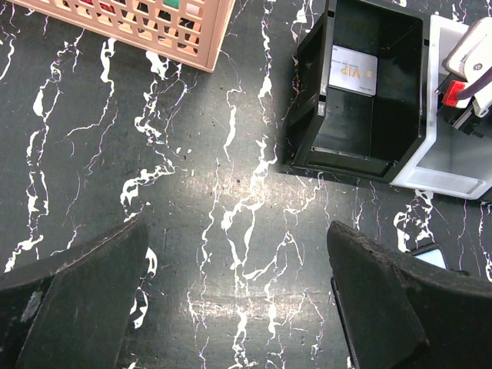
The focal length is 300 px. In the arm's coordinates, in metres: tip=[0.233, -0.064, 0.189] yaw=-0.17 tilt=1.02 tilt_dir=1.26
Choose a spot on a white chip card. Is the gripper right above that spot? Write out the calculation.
White chip card: pixel (354, 68)
Going straight down, the gripper lands at: (202, 226)
Error right in the picture ≈ 0.184 m
Error up in the picture ≈ 0.195 m
Picture right, in the arm's axes = (cos(yaw), sin(yaw)) = (cos(-0.17), sin(-0.17)) = (0.986, -0.169)
Picture up, in the arm's axes = (-sin(yaw), cos(yaw)) = (0.169, 0.986)
Move = error right × picture right + error up × picture up = 0.184 × (0.986, -0.169) + 0.195 × (0.169, 0.986) = (0.214, 0.161) m
New position = tip + move = (0.233, -0.064) + (0.214, 0.161) = (0.447, 0.097) m
Distance to move = √(0.214² + 0.161²) = 0.268 m
Lined up (within 0.02 m)? 0.268 ≥ 0.02, so no
